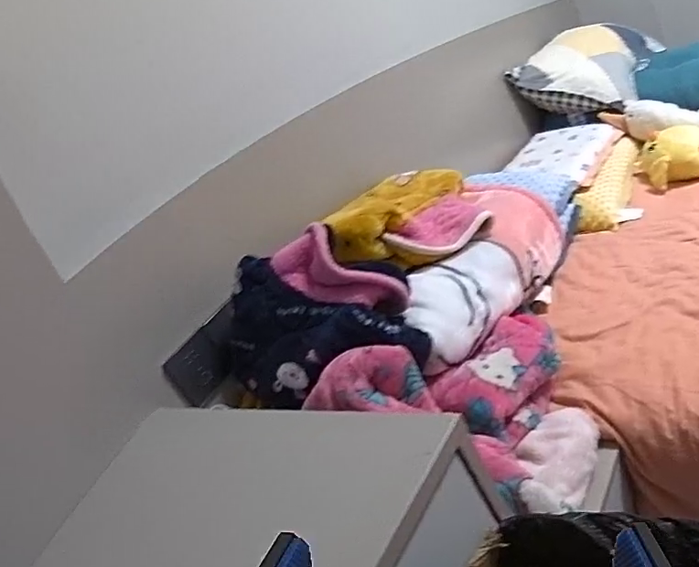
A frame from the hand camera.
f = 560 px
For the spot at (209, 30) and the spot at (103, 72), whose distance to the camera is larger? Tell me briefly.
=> The spot at (209, 30) is farther.
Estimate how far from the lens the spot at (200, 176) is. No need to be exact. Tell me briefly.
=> The spot at (200, 176) sits about 85 centimeters away.
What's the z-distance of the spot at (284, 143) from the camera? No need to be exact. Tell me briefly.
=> Somewhere near 98 centimeters.
